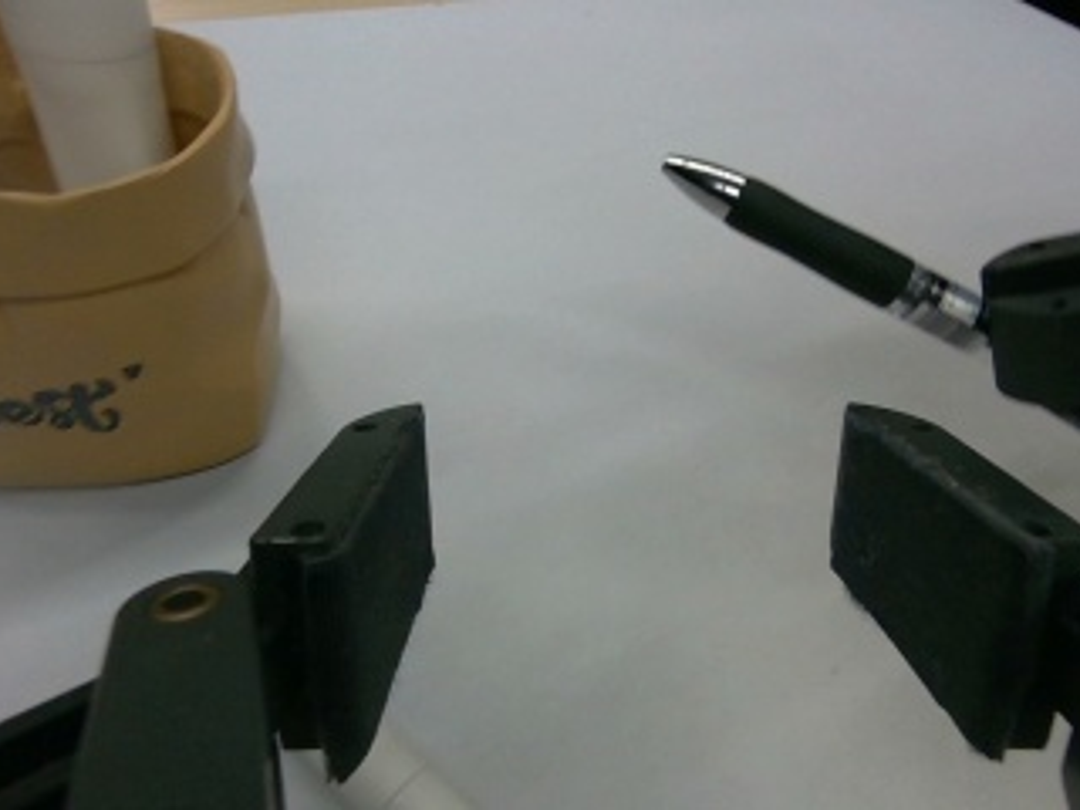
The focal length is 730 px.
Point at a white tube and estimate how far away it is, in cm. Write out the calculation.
Pixel: (79, 42)
Endpoints: (30, 98), (152, 58)
Apparent size = sqrt((152 - 30)**2 + (98 - 58)**2) = 128 px
Actual size ~ 2.3 cm
Distance from the camera = focal length * actual size / apparent size = 730 * 2.3 / 128 = 13.1 cm
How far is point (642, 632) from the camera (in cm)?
16.2
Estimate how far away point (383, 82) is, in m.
0.319
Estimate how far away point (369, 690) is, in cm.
7.6
